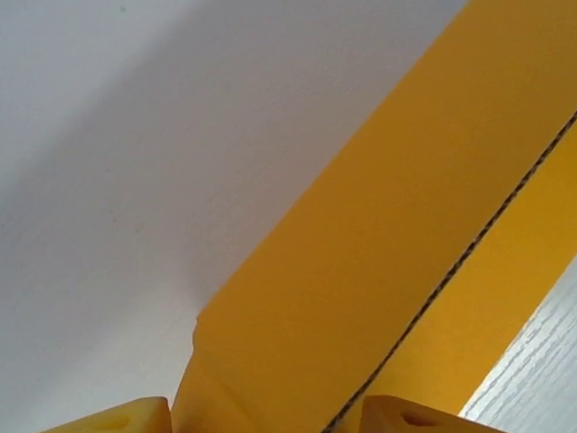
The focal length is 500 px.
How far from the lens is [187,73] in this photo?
204 millimetres

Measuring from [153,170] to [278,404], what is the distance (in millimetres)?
143

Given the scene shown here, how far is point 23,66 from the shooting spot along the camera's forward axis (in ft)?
0.635

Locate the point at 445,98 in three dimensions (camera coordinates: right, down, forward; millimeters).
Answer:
(27, -20, 89)

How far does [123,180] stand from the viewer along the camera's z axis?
0.638ft

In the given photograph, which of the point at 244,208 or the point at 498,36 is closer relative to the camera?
the point at 498,36

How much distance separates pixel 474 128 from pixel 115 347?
155 millimetres

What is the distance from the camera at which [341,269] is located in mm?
80

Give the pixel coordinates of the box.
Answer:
(388,253)

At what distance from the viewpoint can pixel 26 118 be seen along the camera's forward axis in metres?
0.191

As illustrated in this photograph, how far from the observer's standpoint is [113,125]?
0.645 feet

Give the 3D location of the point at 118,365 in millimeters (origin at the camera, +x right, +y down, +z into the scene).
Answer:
(-65, 57, 186)

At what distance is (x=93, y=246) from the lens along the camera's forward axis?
0.190m

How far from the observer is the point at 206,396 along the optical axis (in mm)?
80

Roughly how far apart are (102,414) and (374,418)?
0.148 ft

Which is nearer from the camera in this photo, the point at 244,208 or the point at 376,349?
the point at 376,349

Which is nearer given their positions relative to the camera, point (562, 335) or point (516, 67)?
point (516, 67)
